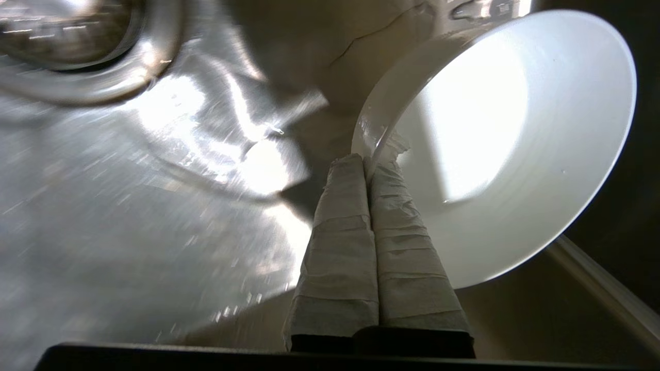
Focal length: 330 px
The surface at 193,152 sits 0.215 m from the camera.
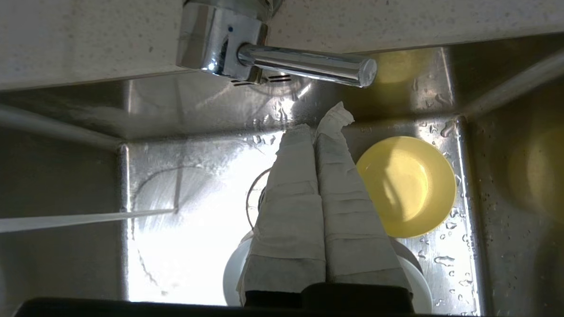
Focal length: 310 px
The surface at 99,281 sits 0.388 m from the camera.
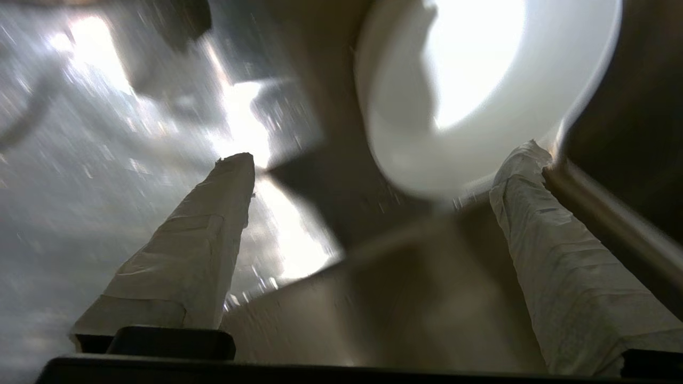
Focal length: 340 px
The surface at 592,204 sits 0.271 m from the camera.
